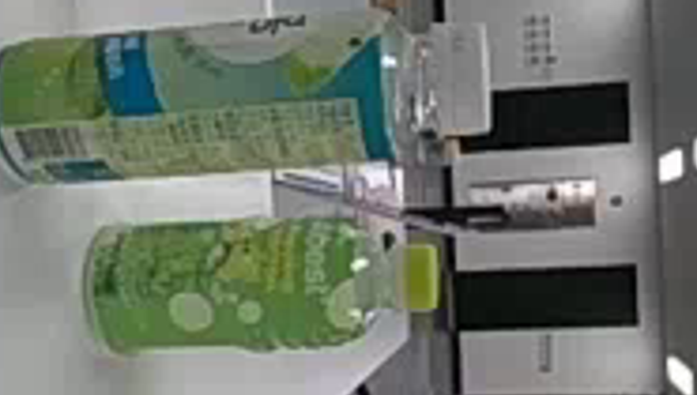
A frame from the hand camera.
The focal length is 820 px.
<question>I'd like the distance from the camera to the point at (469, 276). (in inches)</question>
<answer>422.9</answer>
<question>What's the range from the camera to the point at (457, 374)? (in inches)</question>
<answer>421.0</answer>
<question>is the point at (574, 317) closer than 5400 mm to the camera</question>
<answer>no</answer>
